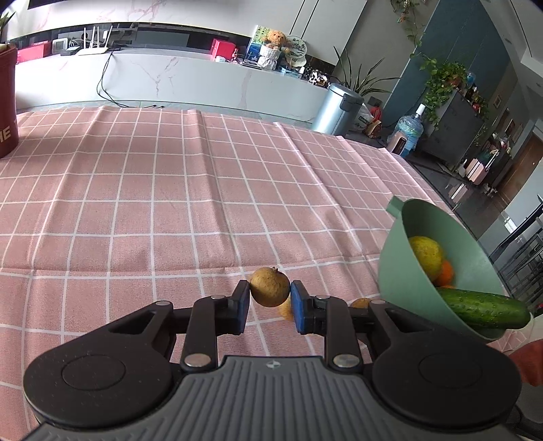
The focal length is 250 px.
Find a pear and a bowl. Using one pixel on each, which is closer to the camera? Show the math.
Pear: at (268, 284), depth ≈ 14.4 cm
Bowl: at (404, 285), depth ≈ 19.5 cm
Compare the depths: 14.4 < 19.5
Answer: pear
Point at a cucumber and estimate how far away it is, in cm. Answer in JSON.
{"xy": [470, 308], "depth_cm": 18.7}
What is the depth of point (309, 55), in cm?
160.5
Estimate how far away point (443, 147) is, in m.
2.508
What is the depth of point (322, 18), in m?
1.379
